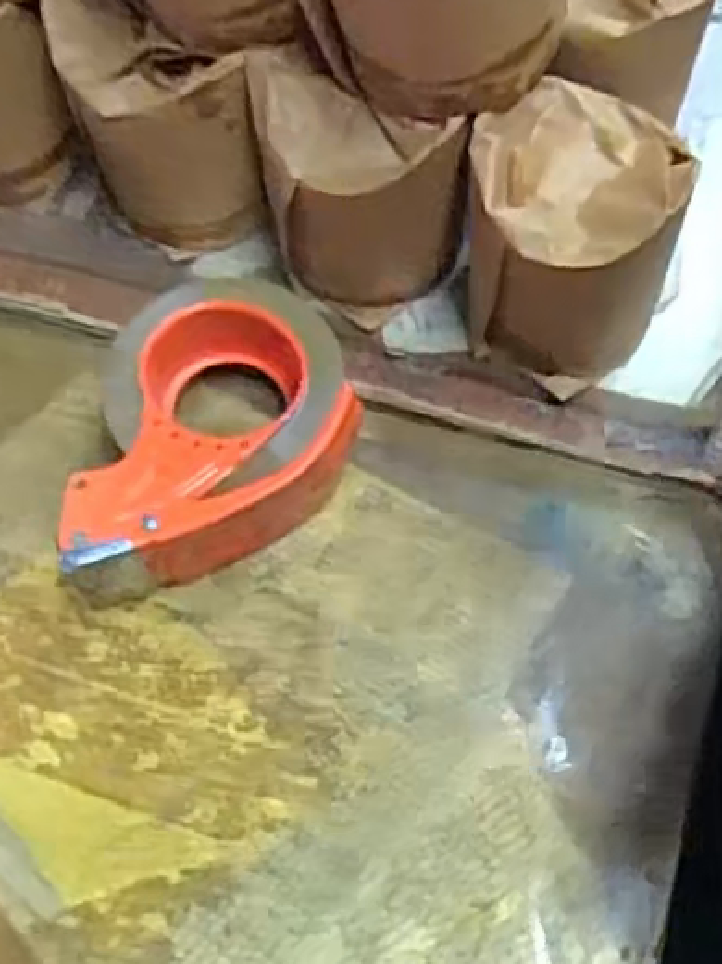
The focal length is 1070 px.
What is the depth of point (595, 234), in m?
0.488
